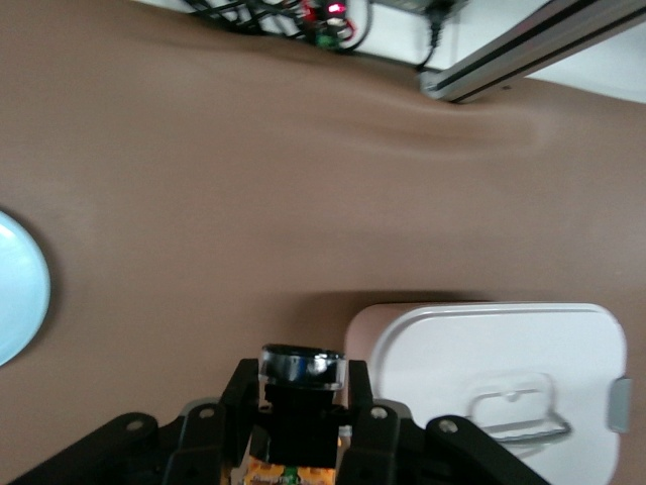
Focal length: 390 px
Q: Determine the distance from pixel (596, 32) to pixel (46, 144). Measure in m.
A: Roughly 0.533 metres.
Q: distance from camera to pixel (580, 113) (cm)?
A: The camera is 61.0 centimetres from pixel (580, 113).
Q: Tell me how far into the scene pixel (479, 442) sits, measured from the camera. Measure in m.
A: Its depth is about 0.102 metres.
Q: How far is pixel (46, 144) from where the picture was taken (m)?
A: It's about 0.409 metres away.
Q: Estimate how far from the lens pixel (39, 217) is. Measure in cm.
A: About 41.1 centimetres.
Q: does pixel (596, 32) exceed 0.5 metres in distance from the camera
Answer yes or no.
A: no
